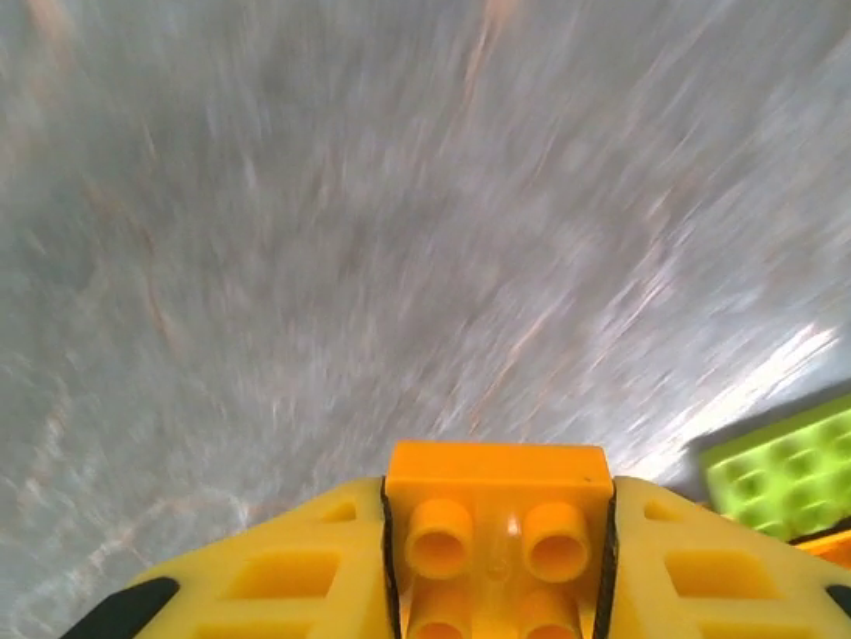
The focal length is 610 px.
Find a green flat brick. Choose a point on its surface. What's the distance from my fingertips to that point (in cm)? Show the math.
Where the fingertips would meet: at (497, 515), depth: about 9.4 cm
Green flat brick: at (820, 457), depth: about 17.5 cm
Forward = object depth - fingertip depth = 17.5 - 9.4 = 8.1 cm
Right of the fingertips: about 9.4 cm
Down from the fingertips: about 1.4 cm
Total distance = sqrt(forward^2 + right^2 + down^2) = sqrt(8.1^2 + 9.4^2 + 1.4^2) = 12.5 cm
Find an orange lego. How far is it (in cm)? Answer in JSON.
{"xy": [499, 478], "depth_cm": 8.6}
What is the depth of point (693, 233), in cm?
17.4
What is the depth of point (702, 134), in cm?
17.2
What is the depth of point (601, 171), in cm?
16.9
